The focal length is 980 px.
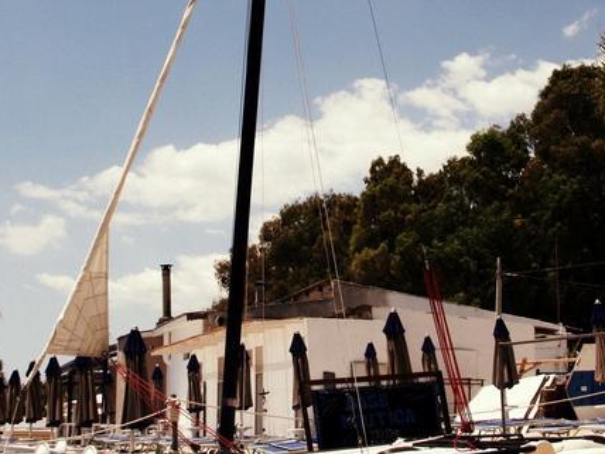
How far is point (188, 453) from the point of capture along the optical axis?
39.9 feet

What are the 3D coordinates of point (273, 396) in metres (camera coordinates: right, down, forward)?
(-0.78, 4.62, 27.16)

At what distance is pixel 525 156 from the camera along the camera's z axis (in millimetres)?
41833

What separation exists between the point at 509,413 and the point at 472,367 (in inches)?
457

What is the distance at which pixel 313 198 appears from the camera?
55.3 metres

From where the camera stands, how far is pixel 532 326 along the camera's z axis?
34334 millimetres

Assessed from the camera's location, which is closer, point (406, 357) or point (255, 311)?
point (406, 357)

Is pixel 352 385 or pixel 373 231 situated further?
pixel 373 231

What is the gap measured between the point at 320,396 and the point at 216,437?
1628 millimetres

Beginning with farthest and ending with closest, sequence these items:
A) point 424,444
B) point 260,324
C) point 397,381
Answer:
point 260,324
point 397,381
point 424,444

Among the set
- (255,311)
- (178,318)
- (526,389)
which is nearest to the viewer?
(526,389)

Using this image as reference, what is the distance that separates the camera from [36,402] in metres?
25.3

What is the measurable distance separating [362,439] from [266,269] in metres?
43.7

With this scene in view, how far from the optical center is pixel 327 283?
4333cm

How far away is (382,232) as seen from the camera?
152 feet

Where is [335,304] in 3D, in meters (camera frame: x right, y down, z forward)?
(1.11, 2.56, 32.57)

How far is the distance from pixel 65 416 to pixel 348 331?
7.73m

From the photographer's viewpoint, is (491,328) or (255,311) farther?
(255,311)

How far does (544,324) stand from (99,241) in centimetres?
2481

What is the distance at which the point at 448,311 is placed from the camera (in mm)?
33837

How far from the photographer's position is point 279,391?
2650cm

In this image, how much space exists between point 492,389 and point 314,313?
49.3 ft

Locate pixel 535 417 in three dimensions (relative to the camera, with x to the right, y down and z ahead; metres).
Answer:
(4.40, 3.60, 18.65)
